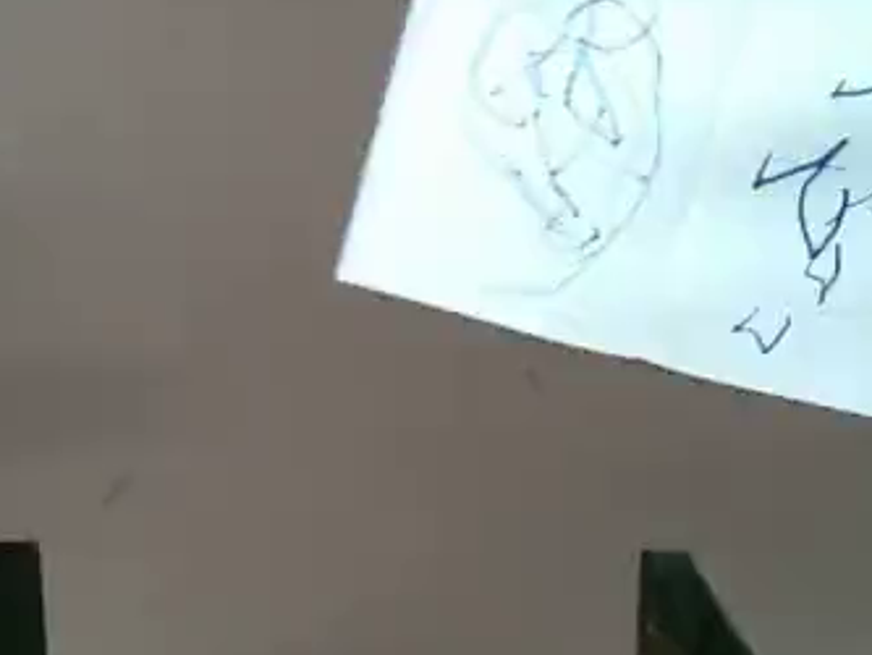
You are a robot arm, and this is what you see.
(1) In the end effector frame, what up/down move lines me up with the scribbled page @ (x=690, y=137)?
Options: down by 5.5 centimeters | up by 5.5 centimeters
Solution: up by 5.5 centimeters
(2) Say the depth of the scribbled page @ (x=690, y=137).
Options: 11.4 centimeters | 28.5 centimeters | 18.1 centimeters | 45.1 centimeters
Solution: 45.1 centimeters
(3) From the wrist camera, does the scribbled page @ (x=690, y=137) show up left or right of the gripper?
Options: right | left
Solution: right
